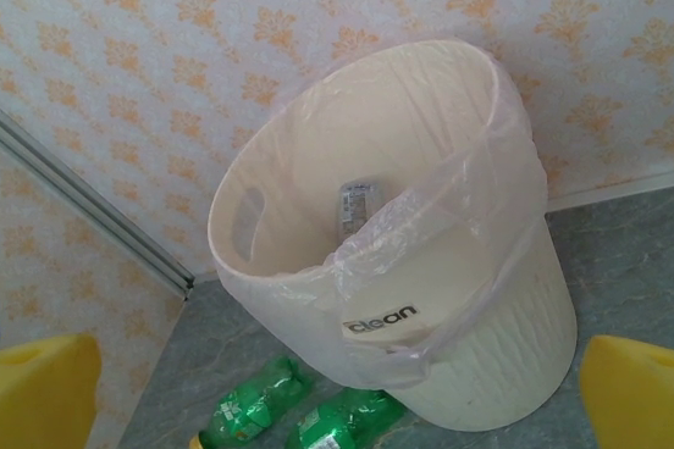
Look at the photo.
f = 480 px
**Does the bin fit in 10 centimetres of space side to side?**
No.

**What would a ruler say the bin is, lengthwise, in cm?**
36 centimetres.

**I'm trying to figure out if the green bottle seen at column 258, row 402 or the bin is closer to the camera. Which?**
The bin.

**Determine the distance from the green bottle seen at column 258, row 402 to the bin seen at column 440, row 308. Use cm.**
36 centimetres.

